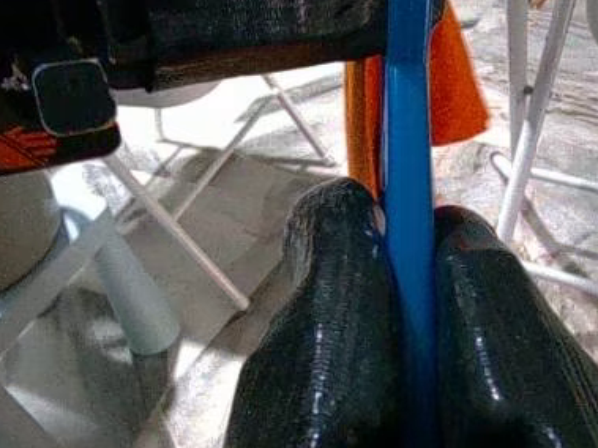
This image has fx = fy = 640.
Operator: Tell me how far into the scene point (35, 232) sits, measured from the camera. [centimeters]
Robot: 80.2 centimeters
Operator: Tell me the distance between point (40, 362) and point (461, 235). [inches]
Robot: 42.0 inches
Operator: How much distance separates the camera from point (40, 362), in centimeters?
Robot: 103.6 centimeters
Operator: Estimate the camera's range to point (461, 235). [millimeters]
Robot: 79 millimeters
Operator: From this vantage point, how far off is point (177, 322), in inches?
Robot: 40.3 inches
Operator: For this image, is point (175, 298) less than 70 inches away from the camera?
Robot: yep
